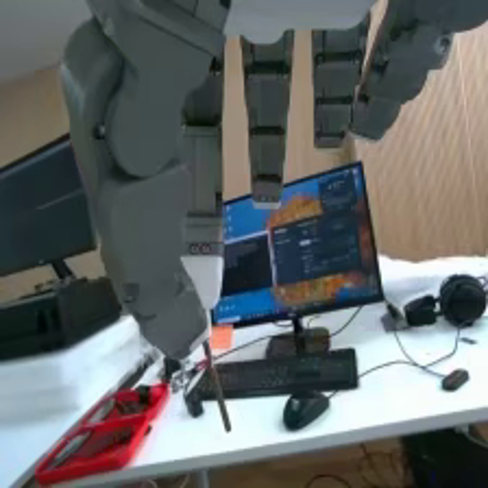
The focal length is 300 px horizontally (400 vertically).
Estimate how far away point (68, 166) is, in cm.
108.7
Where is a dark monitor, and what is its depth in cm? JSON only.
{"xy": [44, 218], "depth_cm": 112.3}
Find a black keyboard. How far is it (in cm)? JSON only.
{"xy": [332, 369], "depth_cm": 74.7}
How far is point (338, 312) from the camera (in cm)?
115.2
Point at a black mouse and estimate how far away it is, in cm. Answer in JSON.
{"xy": [301, 408], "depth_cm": 60.1}
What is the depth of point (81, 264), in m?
2.65
